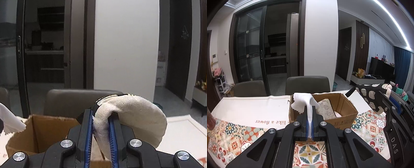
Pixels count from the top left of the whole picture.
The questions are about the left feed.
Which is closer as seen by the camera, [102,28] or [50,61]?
[102,28]

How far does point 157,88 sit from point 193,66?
47.11 inches

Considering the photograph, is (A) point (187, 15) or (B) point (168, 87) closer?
(A) point (187, 15)

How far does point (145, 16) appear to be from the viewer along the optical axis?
1290 millimetres

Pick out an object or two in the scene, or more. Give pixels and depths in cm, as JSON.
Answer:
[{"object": "cream pouch", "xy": [138, 118], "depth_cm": 11.6}]

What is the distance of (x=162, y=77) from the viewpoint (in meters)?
3.57

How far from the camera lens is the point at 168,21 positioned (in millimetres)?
3290

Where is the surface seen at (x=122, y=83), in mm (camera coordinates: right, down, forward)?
(176, -5, 1460)

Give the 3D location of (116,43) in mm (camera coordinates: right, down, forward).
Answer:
(111, -357, 1353)

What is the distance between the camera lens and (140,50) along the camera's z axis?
1.38m

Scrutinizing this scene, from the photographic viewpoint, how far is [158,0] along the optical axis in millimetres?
1249

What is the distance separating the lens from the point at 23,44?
4.632 feet

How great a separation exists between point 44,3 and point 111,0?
2.58 m

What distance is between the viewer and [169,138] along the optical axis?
20.80 inches

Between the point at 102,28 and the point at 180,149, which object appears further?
the point at 102,28

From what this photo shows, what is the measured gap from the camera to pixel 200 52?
85.85 inches

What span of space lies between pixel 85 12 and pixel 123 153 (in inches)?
56.07

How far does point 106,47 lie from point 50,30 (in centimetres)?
258.5
